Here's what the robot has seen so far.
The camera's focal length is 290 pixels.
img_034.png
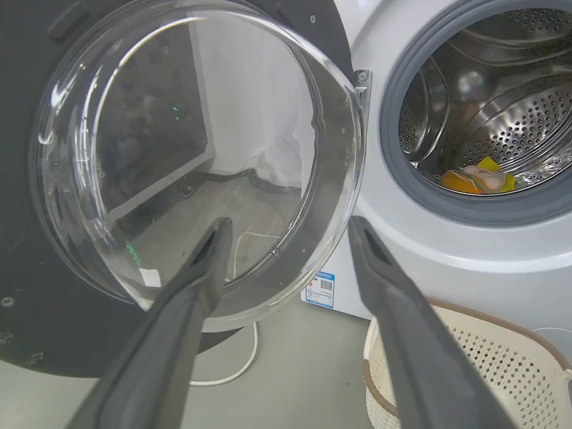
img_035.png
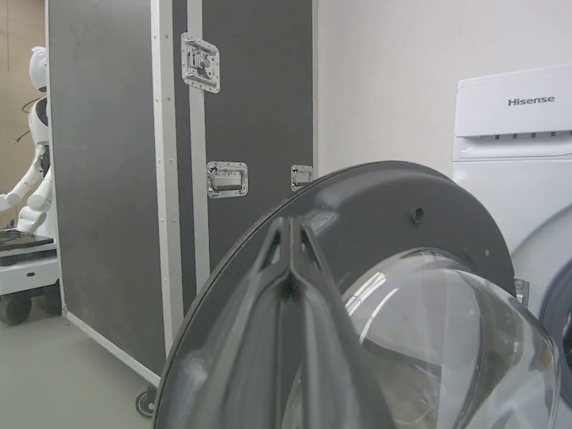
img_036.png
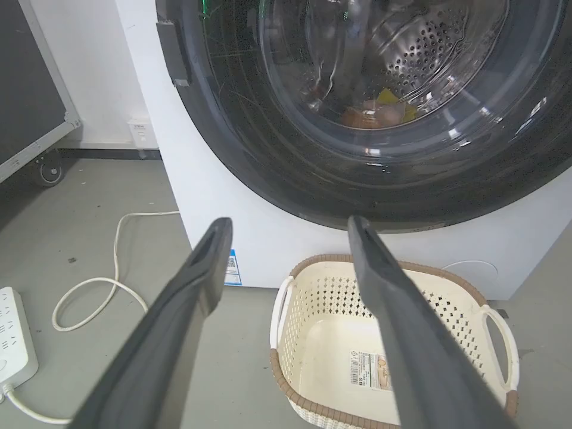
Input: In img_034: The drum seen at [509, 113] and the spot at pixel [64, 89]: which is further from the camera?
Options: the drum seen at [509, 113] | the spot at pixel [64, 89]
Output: the drum seen at [509, 113]
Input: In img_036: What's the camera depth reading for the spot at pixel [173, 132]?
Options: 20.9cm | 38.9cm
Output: 38.9cm
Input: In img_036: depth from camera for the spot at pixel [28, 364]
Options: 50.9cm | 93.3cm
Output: 50.9cm
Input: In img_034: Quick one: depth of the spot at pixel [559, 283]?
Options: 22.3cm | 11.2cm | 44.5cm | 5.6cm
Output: 44.5cm
